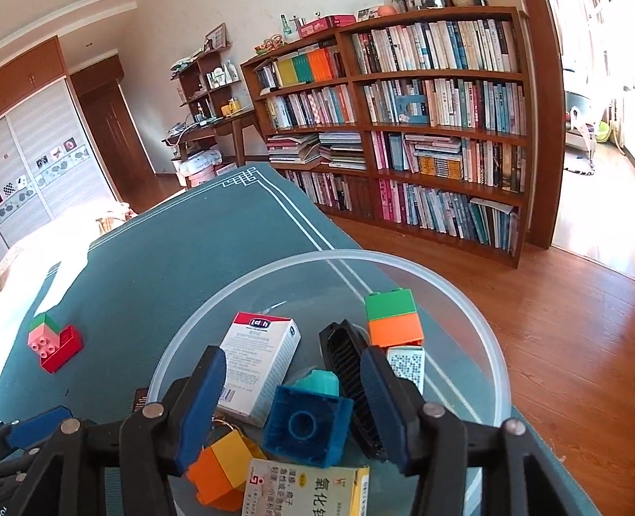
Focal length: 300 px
Is pixel (172, 132) set back farther from the camera than pixel (340, 221)? True or false? Answer: True.
Next, the distance between pixel (210, 294) and pixel (294, 166). Use feet. Answer: 5.3
Could you estimate how far pixel (249, 472) is from the camera in feet? Answer: 0.4
How far back from the lens is pixel (210, 294) in feet? Answer: 0.9
What's the depth to pixel (388, 198) in feet? Answer: 5.1
Need depth of pixel (294, 166) from the camera. Use feet. Answer: 5.9
Where along the depth axis is pixel (234, 47), counting from the camera in feet? Answer: 5.9
